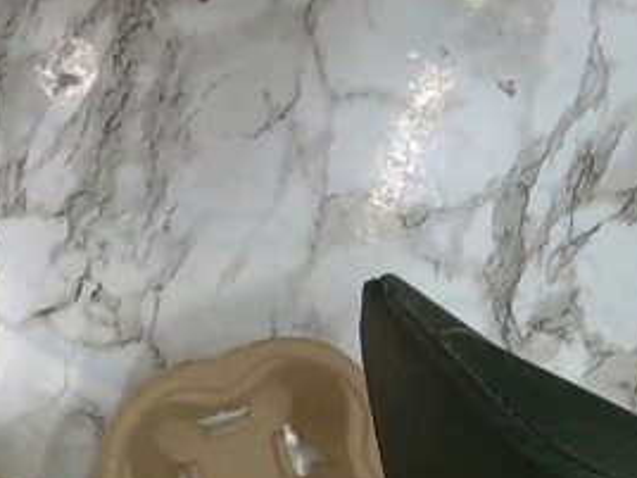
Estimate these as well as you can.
(1) Depth of point (205, 246) from the viewer?
Solution: 37.1 cm.
(2) How far into the scene is point (533, 74), counting from the camera?
Solution: 40.7 cm.
(3) How far away does point (628, 469) sit from the point where this was shot?
Solution: 7.8 cm.
